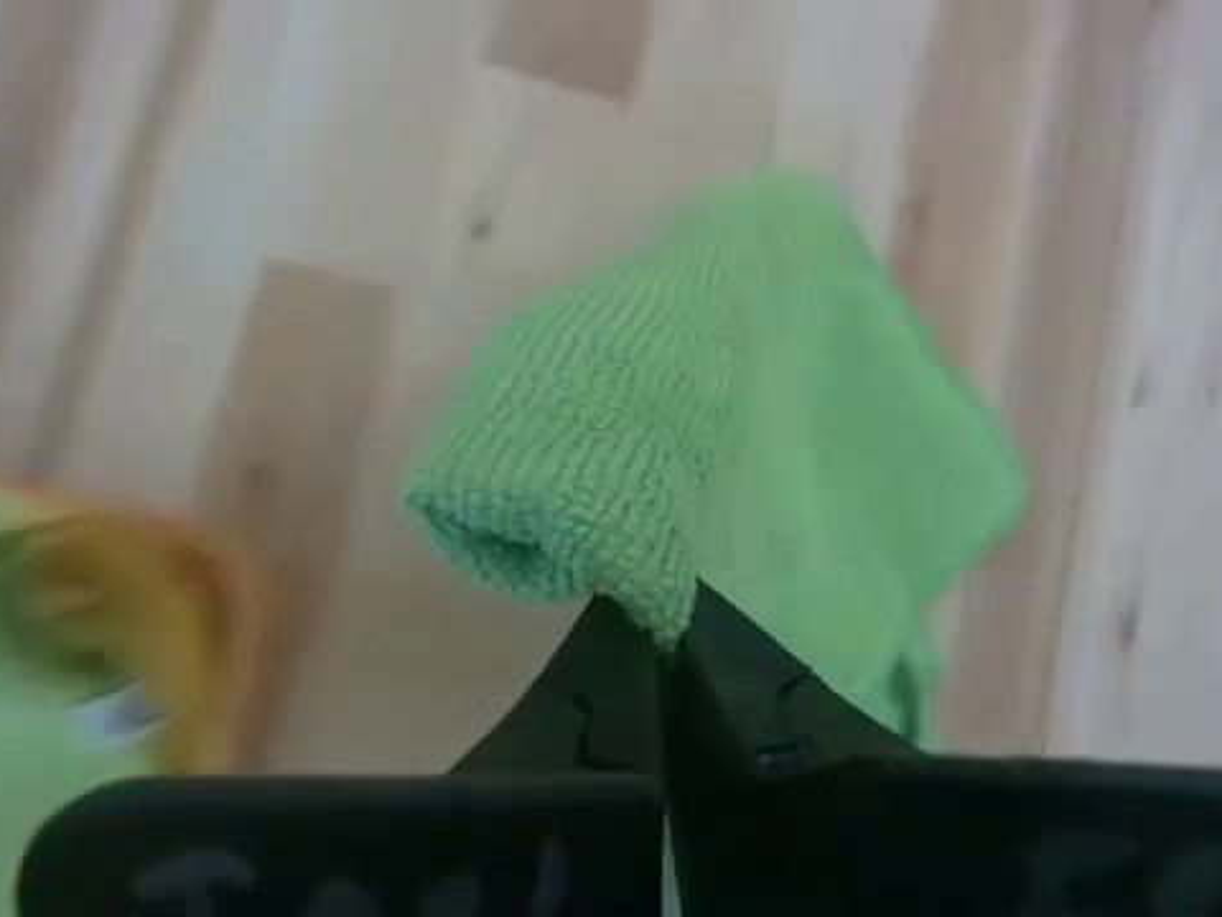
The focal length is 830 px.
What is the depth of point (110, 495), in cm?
21.5
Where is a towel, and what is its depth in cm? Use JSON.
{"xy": [630, 469], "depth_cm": 9.8}
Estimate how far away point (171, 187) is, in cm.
22.4
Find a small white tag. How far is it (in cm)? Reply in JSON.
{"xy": [120, 717], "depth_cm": 19.1}
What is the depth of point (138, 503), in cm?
21.6
